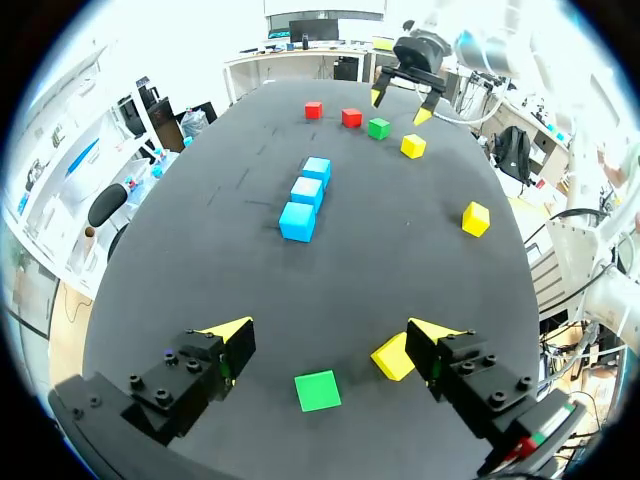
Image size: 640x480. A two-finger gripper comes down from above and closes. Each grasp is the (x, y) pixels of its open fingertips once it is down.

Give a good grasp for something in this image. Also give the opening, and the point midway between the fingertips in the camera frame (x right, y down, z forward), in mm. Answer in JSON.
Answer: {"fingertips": [[277, 223], [322, 230]], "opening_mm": 53, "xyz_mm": [-34, -20, 236]}

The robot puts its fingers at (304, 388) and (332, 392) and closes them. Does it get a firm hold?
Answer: No

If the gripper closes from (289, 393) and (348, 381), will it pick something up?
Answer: Yes

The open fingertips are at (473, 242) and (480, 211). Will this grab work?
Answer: Yes

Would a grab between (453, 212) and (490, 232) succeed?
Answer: Yes

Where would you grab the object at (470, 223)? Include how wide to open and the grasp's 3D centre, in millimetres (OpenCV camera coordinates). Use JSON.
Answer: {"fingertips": [[457, 215], [486, 230]], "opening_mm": 51, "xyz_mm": [198, -30, 242]}

